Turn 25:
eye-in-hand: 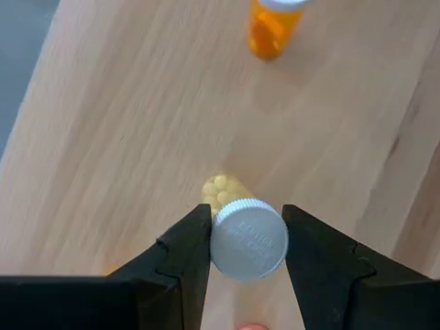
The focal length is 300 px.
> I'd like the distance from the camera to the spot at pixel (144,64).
15.4 centimetres.
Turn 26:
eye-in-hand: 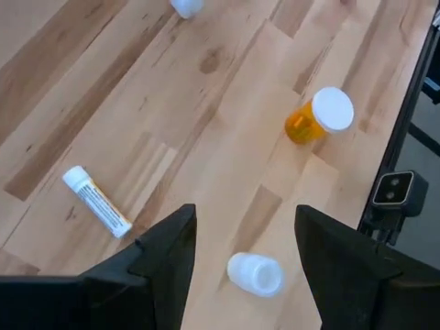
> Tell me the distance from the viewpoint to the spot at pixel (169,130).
30.8 centimetres.
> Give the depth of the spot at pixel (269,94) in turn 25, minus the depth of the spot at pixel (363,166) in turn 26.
-22.1 centimetres.
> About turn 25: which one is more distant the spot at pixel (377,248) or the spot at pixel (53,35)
The spot at pixel (377,248).
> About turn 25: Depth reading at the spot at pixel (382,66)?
15.4 centimetres.
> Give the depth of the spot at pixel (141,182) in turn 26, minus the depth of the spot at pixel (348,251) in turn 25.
22.1 centimetres.
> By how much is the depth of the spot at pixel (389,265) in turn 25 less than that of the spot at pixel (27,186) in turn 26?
20.0 centimetres.
